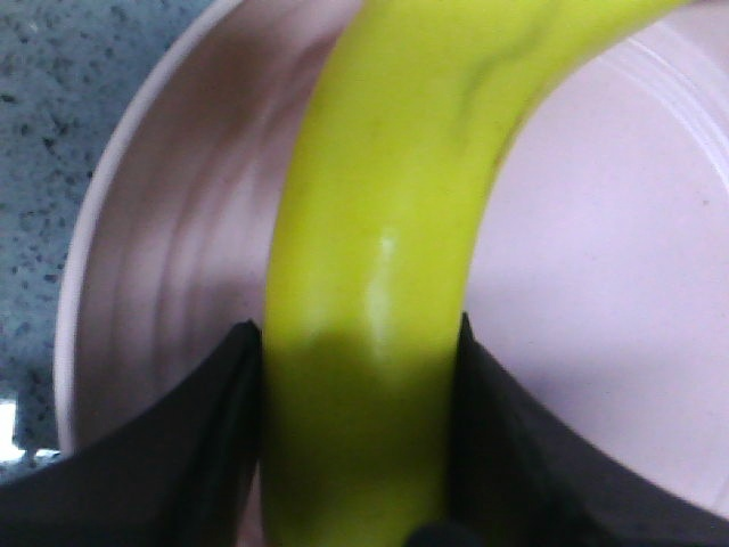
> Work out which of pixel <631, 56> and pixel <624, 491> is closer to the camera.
Pixel <624, 491>.
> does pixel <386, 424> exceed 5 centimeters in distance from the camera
Yep.
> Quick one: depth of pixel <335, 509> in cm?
9.7 centimeters.
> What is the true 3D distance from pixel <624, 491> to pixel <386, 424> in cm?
3.8 centimeters.
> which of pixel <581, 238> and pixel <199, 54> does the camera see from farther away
Pixel <581, 238>.
